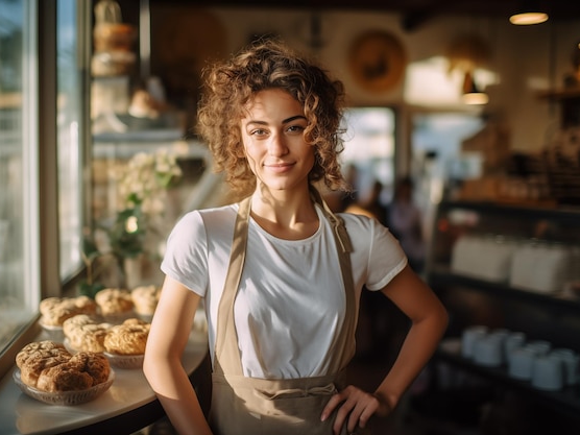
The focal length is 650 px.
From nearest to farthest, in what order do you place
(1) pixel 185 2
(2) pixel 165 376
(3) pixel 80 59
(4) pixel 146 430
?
1. (2) pixel 165 376
2. (4) pixel 146 430
3. (3) pixel 80 59
4. (1) pixel 185 2

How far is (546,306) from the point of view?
342 cm

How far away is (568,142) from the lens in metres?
4.61

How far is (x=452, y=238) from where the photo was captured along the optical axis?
14.5 ft

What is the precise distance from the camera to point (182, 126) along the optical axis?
3.88 metres

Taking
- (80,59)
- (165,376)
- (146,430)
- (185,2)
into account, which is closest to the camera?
(165,376)

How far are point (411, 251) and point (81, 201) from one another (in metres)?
4.21

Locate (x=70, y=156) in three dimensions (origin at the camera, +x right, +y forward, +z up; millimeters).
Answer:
(-1128, 3343, 311)

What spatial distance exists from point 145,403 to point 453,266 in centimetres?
299

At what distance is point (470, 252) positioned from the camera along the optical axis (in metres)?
4.07

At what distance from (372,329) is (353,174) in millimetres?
2213

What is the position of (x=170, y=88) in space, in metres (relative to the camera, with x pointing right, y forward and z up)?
(-1.30, 7.10, 1.41)

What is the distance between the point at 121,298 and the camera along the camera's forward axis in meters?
2.22

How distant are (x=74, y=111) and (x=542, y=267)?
261 centimetres

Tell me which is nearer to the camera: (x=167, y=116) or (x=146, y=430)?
(x=146, y=430)

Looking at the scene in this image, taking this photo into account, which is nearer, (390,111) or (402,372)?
(402,372)

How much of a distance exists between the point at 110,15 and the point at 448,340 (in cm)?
282

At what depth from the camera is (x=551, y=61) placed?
8.54 m

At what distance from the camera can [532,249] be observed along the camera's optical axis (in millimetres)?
3613

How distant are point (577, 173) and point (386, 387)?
2572 mm

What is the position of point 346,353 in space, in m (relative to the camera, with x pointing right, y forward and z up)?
(0.14, 1.66, -0.34)

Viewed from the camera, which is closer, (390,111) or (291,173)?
(291,173)

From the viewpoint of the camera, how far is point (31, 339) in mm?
2078
